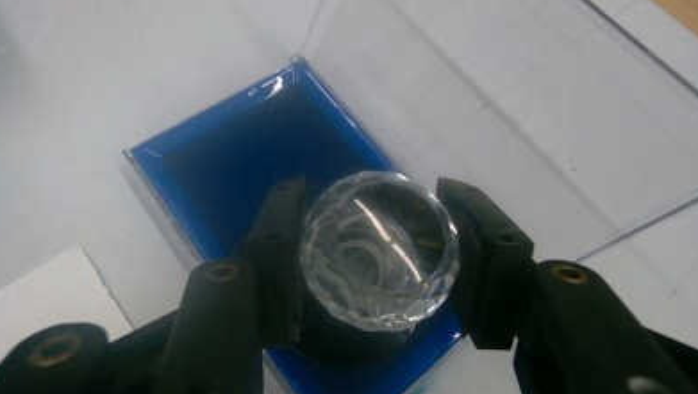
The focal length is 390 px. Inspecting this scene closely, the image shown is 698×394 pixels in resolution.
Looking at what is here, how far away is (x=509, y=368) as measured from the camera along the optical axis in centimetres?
15.3

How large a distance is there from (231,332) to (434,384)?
0.378 ft

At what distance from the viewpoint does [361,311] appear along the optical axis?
0.268 feet

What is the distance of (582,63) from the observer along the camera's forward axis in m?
0.223

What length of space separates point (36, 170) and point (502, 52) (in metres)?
0.234

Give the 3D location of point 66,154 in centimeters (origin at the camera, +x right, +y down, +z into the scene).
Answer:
(-12.0, -1.8, 16.1)

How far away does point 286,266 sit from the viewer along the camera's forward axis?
76 millimetres

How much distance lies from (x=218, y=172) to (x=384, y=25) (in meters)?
0.125

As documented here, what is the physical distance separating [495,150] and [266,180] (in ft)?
0.368

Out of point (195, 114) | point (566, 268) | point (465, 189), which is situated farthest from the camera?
point (195, 114)

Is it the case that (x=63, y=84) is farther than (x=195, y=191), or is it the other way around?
(x=63, y=84)

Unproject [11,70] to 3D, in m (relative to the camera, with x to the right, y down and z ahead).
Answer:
(-0.154, -0.058, 0.172)

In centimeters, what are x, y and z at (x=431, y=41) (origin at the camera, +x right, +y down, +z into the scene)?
(4.5, -8.5, 21.3)

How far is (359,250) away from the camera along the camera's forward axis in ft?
0.280

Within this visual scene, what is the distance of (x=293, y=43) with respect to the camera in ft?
0.656

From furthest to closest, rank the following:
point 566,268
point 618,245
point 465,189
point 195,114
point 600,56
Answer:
point 600,56
point 618,245
point 195,114
point 465,189
point 566,268

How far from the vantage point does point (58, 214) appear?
152mm

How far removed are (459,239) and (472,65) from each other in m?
0.154

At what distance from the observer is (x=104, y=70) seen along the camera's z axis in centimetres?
17.9

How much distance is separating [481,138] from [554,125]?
43 mm

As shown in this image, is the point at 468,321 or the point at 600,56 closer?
the point at 468,321

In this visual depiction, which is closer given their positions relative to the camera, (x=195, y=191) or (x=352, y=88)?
(x=195, y=191)

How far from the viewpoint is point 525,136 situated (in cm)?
19.7
